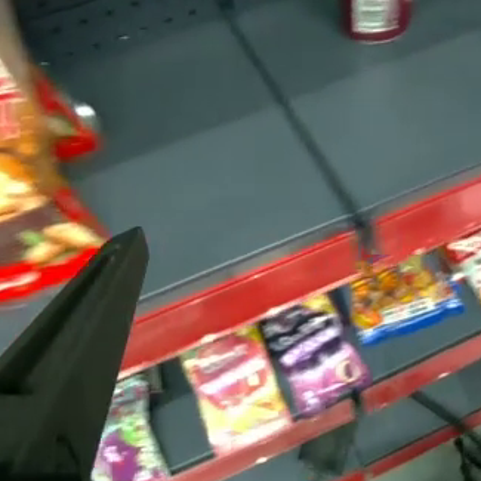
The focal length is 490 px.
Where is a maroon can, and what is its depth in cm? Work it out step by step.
Position in the image: (372, 22)
Endpoints: (344, 18), (409, 18)
Size in pixels = 409 − 344 = 65 px
Actual size ≈ 5.8 cm
Depth = focal length × actual size / size in pixels = 490 × 5.8 / 65 = 43.7 cm
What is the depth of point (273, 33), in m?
0.469
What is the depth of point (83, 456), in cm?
8.9
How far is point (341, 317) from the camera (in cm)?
73.8
